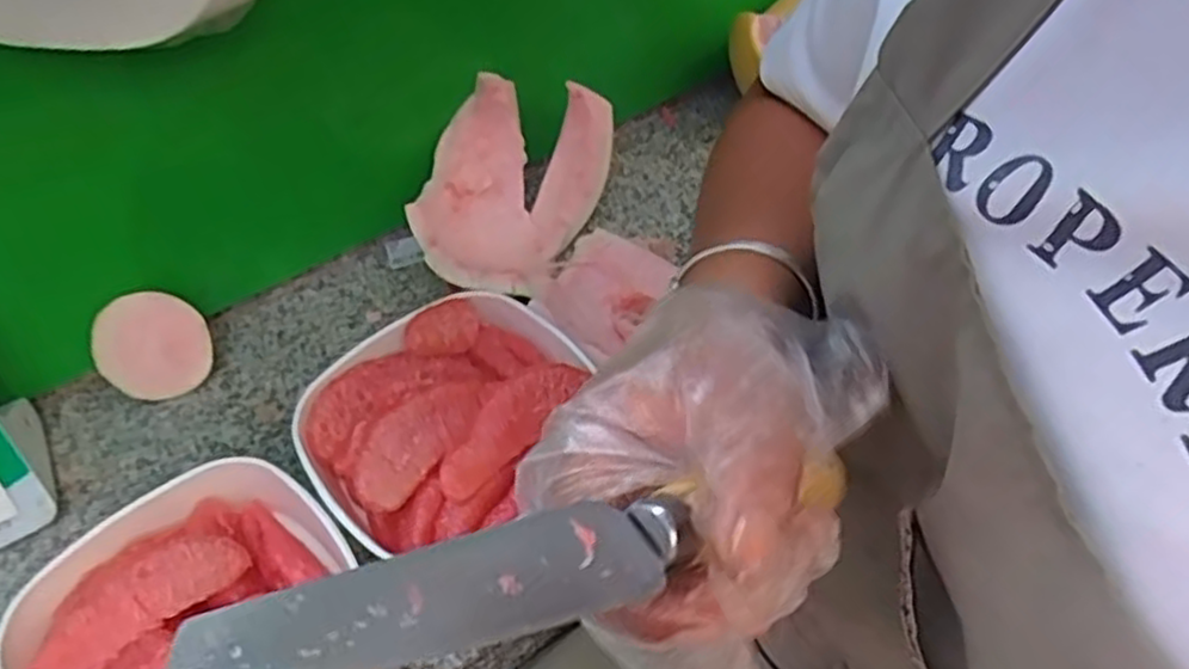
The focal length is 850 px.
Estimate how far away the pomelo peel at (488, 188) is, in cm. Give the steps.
Endpoints: (572, 80), (469, 289)
Actual size: about 16.7 cm
Size in the image = sqrt((572 - 469)^2 + (289 - 80)^2) = 233 px
Depth = focal length * actual size / size in the image = 850 * 16.7 / 233 = 60.9 cm
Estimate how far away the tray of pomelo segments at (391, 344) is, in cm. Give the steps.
Endpoints: (322, 504), (534, 311)
Actual size: about 17.2 cm
Size in the image = sqrt((534 - 322)^2 + (504 - 311)^2) = 287 px
Depth = focal length * actual size / size in the image = 850 * 17.2 / 287 = 50.9 cm
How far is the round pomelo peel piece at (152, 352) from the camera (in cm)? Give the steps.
Endpoints: (90, 345), (213, 345)
Actual size: about 8.4 cm
Size in the image = 213 - 90 = 123 px
Depth = focal length * actual size / size in the image = 850 * 8.4 / 123 = 58.0 cm
